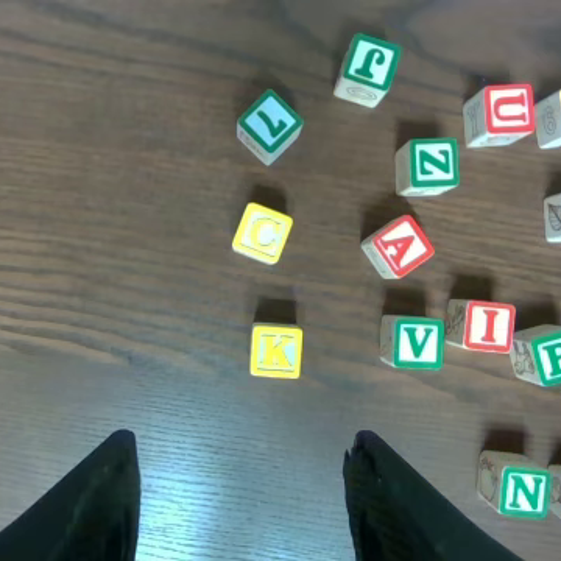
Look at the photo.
(1) Give me the fingertip distance to the yellow-lettered cube at (264, 226). (Unit: m) Roughly is fine. Digits only.
Solution: 0.22
